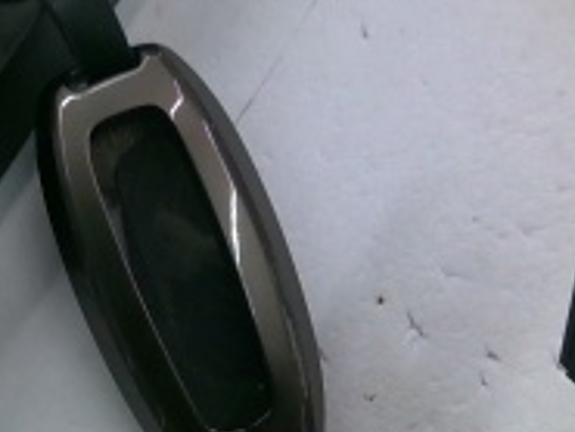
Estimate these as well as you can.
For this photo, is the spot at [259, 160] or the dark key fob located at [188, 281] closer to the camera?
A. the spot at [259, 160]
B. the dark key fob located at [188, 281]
B.

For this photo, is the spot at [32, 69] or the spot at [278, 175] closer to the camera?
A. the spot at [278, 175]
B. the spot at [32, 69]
B.

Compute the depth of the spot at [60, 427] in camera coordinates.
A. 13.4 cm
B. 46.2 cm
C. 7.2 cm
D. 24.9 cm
A.

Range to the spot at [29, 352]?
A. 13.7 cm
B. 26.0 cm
A.

